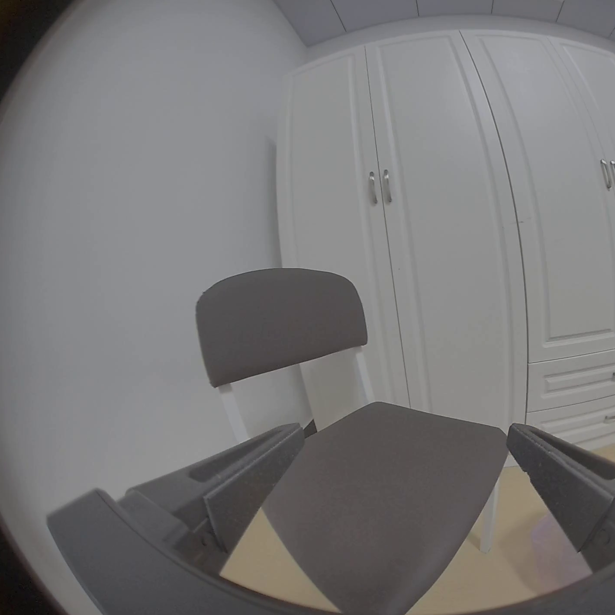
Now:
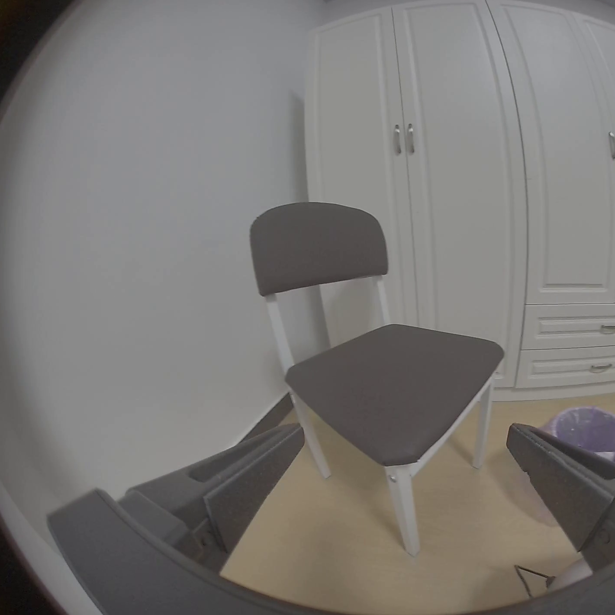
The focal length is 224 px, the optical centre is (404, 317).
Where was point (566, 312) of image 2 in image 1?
[574, 365]
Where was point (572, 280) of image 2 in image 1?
[577, 329]
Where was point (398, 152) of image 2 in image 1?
[374, 203]
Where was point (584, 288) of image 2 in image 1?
[592, 336]
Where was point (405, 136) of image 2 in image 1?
[381, 185]
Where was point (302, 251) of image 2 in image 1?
[259, 330]
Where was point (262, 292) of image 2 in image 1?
[213, 383]
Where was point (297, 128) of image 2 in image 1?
[276, 180]
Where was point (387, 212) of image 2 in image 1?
[366, 271]
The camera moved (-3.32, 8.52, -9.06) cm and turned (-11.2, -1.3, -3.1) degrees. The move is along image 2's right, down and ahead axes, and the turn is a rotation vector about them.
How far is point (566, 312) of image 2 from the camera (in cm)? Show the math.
Match in image 1: (574, 365)
Lens distortion: too large to triangulate
Depth by eye: about 73.3 cm
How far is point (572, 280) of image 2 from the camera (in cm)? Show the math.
Match in image 1: (577, 329)
Lens distortion: too large to triangulate
Depth by eye: about 69.6 cm
